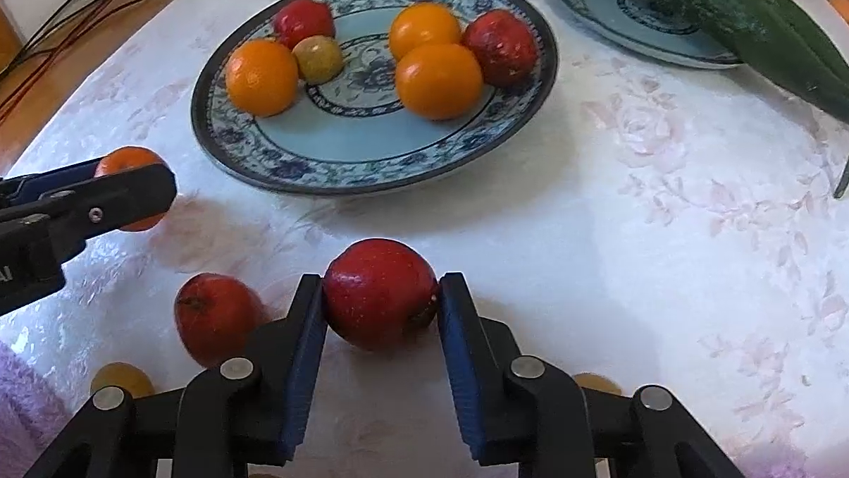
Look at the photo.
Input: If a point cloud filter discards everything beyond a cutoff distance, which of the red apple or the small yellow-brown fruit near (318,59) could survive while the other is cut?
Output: The red apple
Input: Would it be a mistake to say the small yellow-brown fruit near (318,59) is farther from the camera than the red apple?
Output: No
